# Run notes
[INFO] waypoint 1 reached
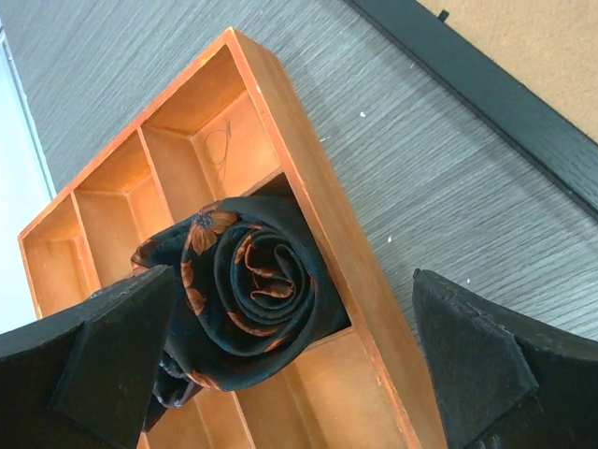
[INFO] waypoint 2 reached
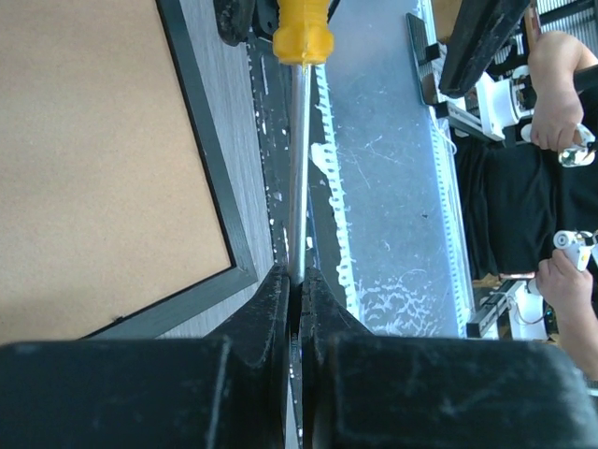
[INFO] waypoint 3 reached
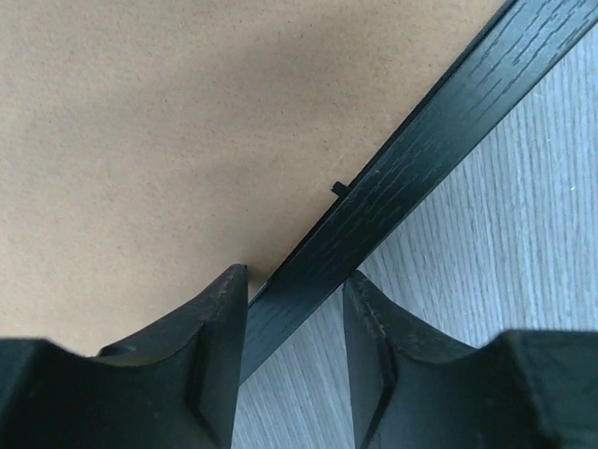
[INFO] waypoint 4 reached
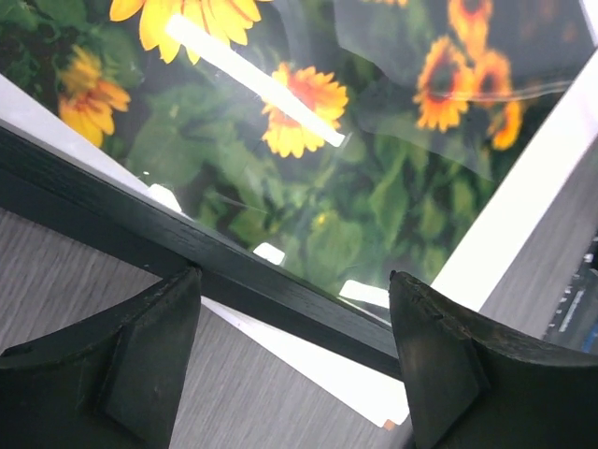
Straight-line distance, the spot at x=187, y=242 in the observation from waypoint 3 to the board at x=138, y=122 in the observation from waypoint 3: 0.05m.
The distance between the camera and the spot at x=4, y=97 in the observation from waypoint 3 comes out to 0.15m.
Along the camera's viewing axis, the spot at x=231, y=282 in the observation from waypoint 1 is 0.23m out.
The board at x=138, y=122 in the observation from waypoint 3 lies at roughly 0.14m from the camera.
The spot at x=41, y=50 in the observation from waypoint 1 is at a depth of 0.41m.
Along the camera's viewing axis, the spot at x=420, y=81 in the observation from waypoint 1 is 0.22m out.
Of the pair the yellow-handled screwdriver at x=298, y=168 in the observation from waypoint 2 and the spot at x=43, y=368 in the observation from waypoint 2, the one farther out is the yellow-handled screwdriver at x=298, y=168 in the observation from waypoint 2.
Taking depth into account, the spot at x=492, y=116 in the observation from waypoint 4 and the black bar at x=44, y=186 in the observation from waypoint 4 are 0.23m apart.
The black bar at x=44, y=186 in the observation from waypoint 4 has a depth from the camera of 0.13m.
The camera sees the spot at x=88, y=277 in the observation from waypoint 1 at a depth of 0.36m.
